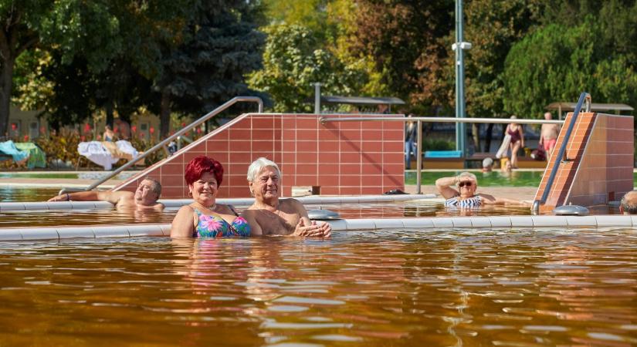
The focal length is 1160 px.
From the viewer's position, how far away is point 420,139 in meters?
19.0

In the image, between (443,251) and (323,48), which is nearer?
(443,251)

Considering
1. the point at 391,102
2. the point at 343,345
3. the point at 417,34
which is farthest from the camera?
the point at 417,34

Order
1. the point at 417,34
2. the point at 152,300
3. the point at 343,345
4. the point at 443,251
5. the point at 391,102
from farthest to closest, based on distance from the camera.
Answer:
the point at 417,34, the point at 391,102, the point at 443,251, the point at 152,300, the point at 343,345

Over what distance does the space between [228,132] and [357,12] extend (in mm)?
41112

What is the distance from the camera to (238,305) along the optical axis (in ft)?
19.2

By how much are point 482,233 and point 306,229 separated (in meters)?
1.93

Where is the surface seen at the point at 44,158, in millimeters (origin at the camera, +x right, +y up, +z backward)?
(-8423, 463, -35531)

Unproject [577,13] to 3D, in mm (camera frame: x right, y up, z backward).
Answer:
(12515, 7729, -55781)

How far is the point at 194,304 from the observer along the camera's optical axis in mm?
5879

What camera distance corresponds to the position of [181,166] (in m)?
17.9

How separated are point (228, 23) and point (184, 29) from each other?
277cm

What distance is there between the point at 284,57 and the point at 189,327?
6003 cm

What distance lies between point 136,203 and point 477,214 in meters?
4.54

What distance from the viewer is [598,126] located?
611 inches

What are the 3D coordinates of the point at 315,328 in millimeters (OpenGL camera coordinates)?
(-14, -693, -5180)

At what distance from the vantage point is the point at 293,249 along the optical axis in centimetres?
895

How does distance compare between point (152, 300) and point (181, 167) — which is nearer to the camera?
point (152, 300)

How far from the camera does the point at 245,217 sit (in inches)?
394

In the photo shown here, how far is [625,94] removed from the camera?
165ft

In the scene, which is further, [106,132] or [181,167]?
[106,132]

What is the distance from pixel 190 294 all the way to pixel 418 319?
1.45 meters

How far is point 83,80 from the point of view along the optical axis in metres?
49.3
